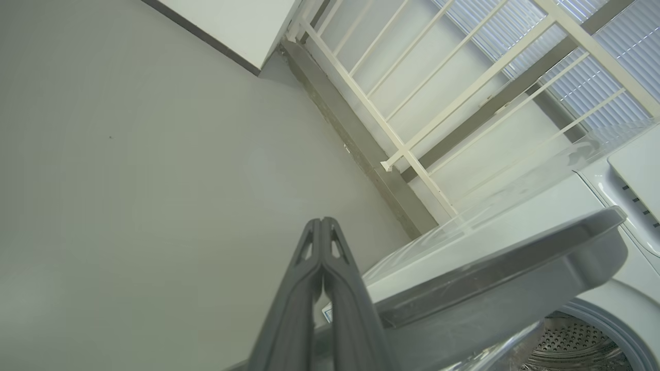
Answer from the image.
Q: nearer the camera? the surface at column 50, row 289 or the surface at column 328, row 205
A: The surface at column 50, row 289 is nearer.
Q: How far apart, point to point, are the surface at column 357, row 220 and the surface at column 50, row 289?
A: 84.2 centimeters or so.
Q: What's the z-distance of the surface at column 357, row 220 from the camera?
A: The depth is 100.0 centimeters.
